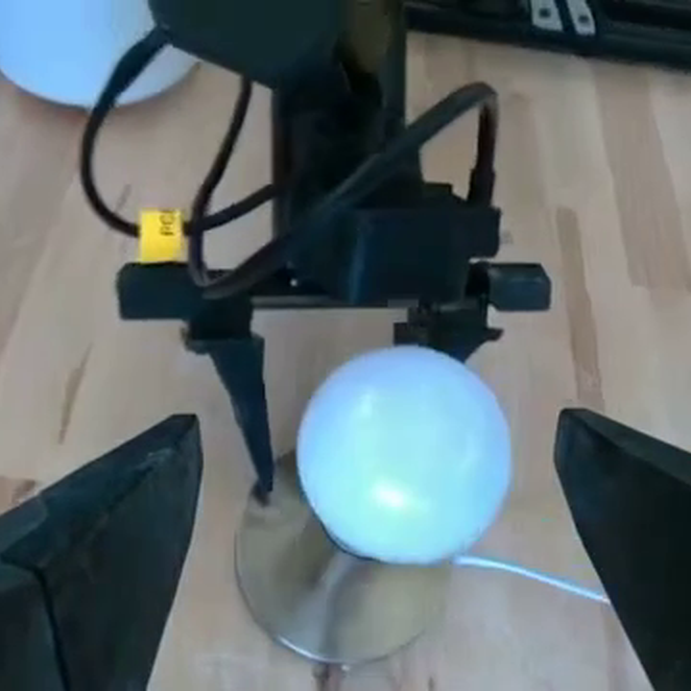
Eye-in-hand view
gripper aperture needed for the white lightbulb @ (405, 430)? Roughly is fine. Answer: 5 centimeters
